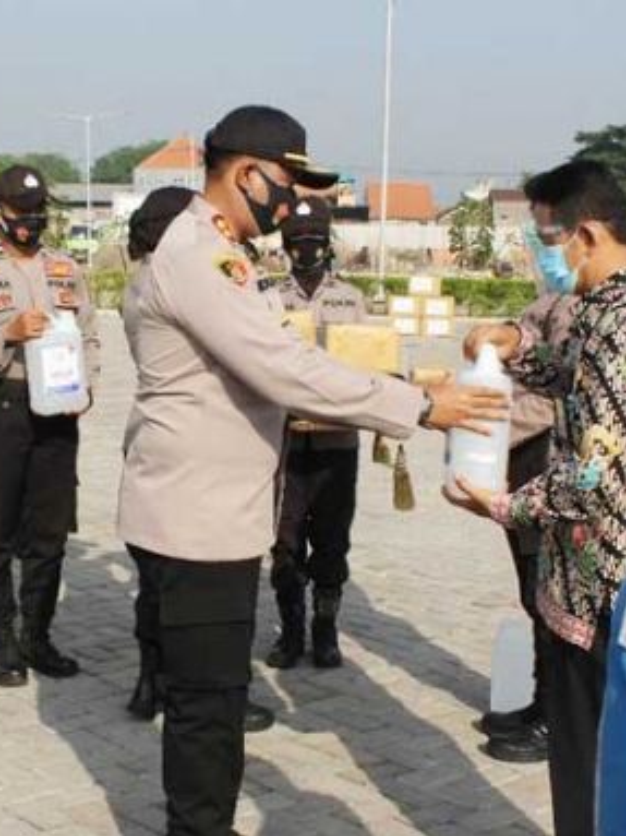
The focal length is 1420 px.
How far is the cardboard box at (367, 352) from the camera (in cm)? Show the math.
Endpoints: (324, 346), (401, 350)
Actual span ≈ 27.8 cm
Span in pixels = √((401 - 324)² + (350 - 346)²) = 77 px
Distance = focal length × actual span / span in pixels = 1420 × 27.8 / 77 = 512.7 cm
